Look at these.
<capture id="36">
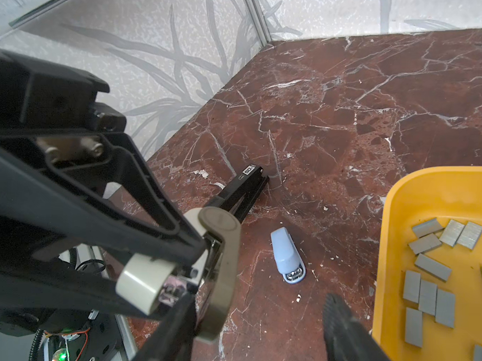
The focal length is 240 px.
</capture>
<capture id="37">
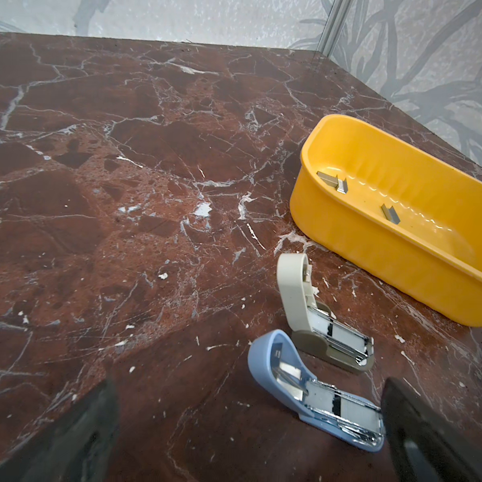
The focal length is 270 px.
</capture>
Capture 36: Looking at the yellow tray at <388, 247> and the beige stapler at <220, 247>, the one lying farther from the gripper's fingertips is the yellow tray.
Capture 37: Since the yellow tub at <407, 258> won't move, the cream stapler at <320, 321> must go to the right in the image to meet it.
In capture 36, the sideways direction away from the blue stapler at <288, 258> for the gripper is left.
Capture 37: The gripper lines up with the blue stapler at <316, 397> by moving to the right.
